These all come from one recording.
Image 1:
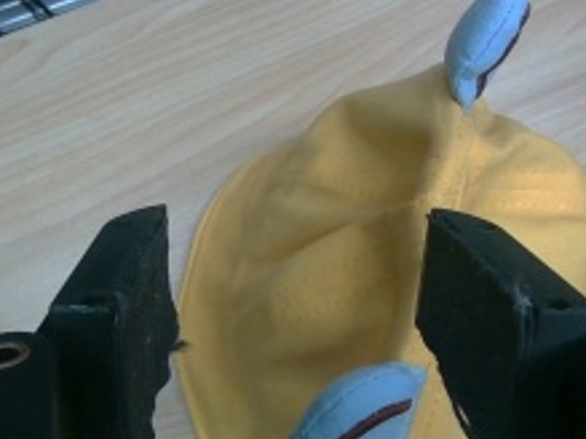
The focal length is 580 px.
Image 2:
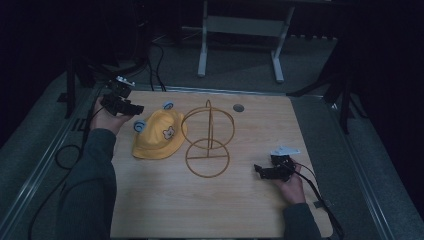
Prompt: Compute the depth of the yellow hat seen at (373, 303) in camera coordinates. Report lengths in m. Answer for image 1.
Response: Approx. 0.181 meters

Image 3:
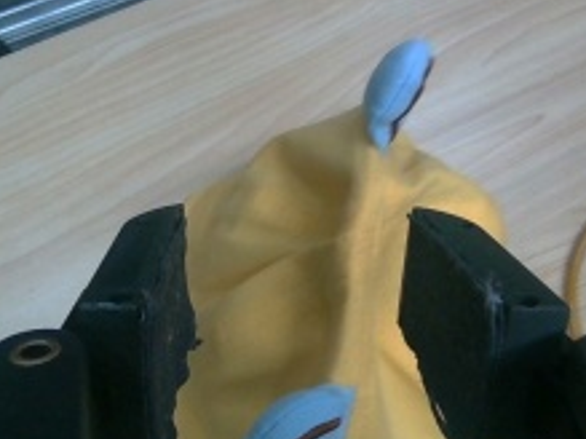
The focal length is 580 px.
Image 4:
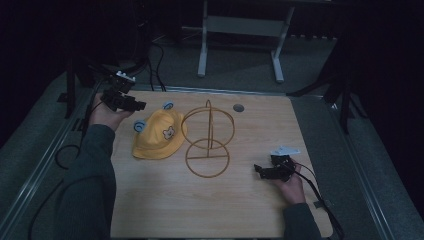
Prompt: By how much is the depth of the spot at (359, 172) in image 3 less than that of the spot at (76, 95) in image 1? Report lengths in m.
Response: 0.136 meters

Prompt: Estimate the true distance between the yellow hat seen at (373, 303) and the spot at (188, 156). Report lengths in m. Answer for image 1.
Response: Approx. 0.166 meters

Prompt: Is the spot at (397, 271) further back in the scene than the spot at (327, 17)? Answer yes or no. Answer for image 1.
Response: No

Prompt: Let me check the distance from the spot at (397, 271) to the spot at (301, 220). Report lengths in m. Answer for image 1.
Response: Approx. 0.053 meters

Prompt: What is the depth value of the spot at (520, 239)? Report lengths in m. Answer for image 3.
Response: Approx. 0.327 meters

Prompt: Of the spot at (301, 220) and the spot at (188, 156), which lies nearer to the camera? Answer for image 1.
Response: The spot at (301, 220)

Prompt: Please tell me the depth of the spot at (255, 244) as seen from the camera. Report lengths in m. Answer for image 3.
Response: Approx. 0.229 meters

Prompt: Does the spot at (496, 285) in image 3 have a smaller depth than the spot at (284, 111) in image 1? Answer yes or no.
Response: Yes

